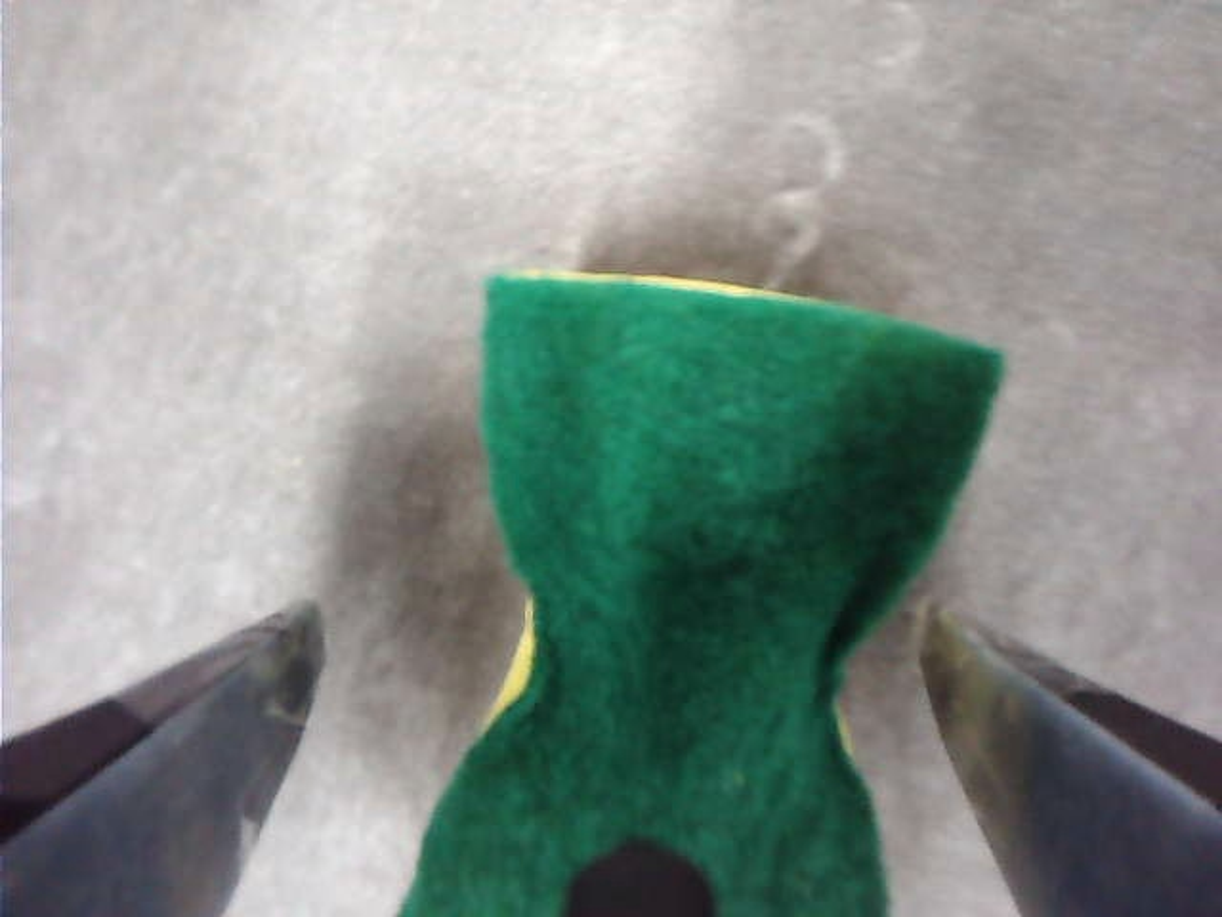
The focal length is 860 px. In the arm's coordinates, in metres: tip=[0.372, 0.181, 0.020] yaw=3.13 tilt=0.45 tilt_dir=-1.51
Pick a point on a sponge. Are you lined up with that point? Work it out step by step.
Sponge: at (732, 463)
Where the gripper would land: (625, 622)
Gap right in the picture ~ 0.014 m
Gap up in the picture ~ 0.023 m
Picture right, in the arm's axes = (cos(yaw), sin(yaw)) = (cos(3.13), sin(3.13)) = (-1.000, 0.012)
Picture up, in the arm's axes = (-sin(yaw), cos(yaw)) = (-0.012, -1.000)
Move = gap right * picture right + gap up * picture up = 0.014 * (-1.000, 0.012) + 0.023 * (-0.012, -1.000) = (-0.014, -0.023) m
New position = tip + move = (0.372, 0.181) + (-0.014, -0.023) = (0.358, 0.158) m
Length of the move = sqrt((-0.014)**2 + (-0.023)**2) = 0.027 m
Lined up (within 0.02 m)? 0.027 >= 0.02, so no
